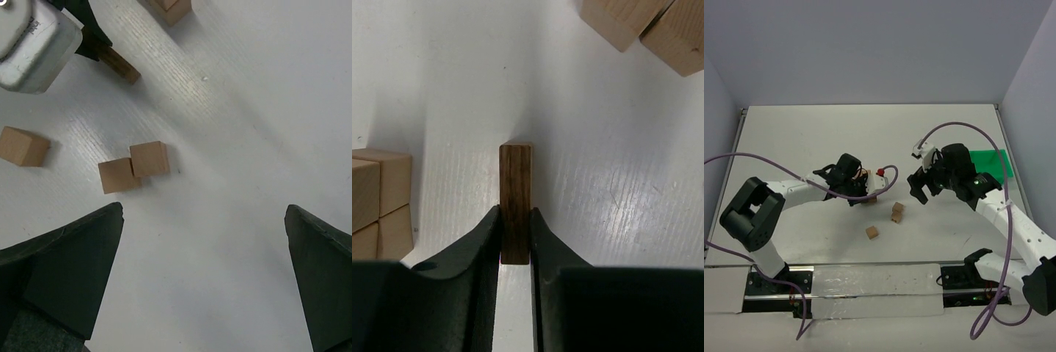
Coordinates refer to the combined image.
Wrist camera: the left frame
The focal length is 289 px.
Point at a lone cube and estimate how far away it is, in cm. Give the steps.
Location: (21, 145)
Opposite edges: (15, 164), (29, 131)
Size in the image = √((29 − 15)² + (164 − 131)²) = 36 px
Actual size ≈ 3.4 cm
Distance from the camera = focal length × actual size / size in the image = 289 × 3.4 / 36 = 27.3 cm
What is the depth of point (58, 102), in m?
0.30
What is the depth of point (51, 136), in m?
0.30
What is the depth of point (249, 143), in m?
0.30
